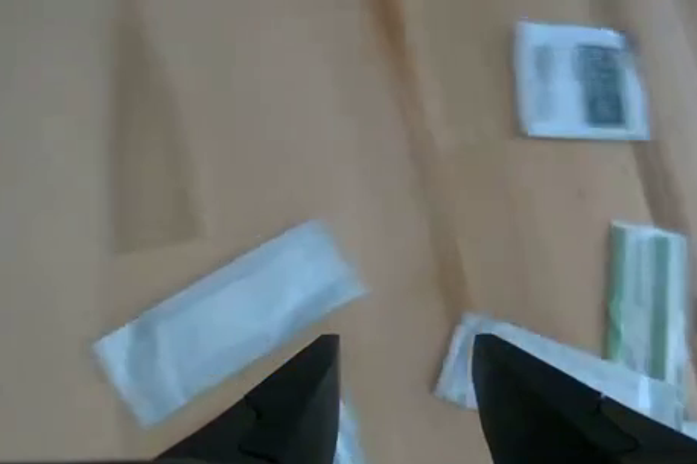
Q: Can the hand, opened 16 millimetres, get around the white packet at (x=194, y=341)? Yes or no?
A: no
Q: How far away from the viewer does the white packet at (x=194, y=341) sit?
A: 168 millimetres
Q: How long is the white packet at (x=194, y=341) in reality?
A: 88 millimetres
